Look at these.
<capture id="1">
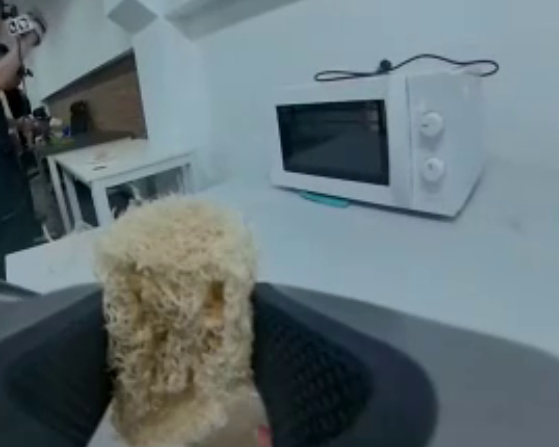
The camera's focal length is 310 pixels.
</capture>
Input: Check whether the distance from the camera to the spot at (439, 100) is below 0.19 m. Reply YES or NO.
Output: NO
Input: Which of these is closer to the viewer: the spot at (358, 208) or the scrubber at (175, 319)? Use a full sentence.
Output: Comparing how far the spot at (358, 208) and the scrubber at (175, 319) are from the camera, the nearer is the scrubber at (175, 319).
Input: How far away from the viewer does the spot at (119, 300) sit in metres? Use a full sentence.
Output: The distance from the camera to the spot at (119, 300) is 0.098 m.
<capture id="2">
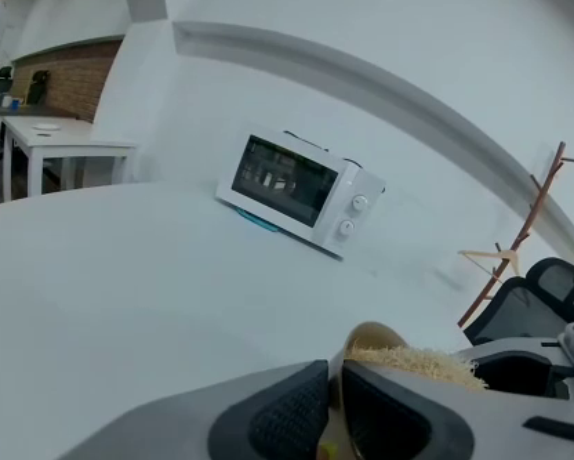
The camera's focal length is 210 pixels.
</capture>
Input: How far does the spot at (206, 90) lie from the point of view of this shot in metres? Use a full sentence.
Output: From the look of it, the spot at (206, 90) is 1.088 m from the camera.
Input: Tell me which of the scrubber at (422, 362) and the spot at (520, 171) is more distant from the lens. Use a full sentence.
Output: Measured from the camera, the farther of the scrubber at (422, 362) and the spot at (520, 171) is the spot at (520, 171).
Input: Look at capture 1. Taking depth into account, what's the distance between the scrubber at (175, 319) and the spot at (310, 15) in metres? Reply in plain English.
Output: Straight-line distance, the scrubber at (175, 319) to the spot at (310, 15): 1.222 m.
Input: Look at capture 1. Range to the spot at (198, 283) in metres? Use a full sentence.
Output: The spot at (198, 283) sits 0.104 m from the camera.
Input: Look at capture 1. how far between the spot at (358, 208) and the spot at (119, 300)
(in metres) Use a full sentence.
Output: The Euclidean distance from the spot at (358, 208) to the spot at (119, 300) measures 0.608 m.
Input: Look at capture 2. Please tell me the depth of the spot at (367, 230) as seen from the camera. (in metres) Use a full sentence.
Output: The spot at (367, 230) appears at a camera distance of 0.968 m.
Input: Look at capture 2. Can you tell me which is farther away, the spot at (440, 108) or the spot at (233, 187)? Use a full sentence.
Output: From the camera's viewpoint, the farther of the spot at (440, 108) and the spot at (233, 187) is the spot at (440, 108).
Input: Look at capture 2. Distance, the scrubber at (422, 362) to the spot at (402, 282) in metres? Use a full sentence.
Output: The 3D distance between the scrubber at (422, 362) and the spot at (402, 282) comes to 0.586 m.
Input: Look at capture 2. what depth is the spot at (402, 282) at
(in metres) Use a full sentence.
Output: Relative to the camera, the spot at (402, 282) sits at a depth of 0.589 m.
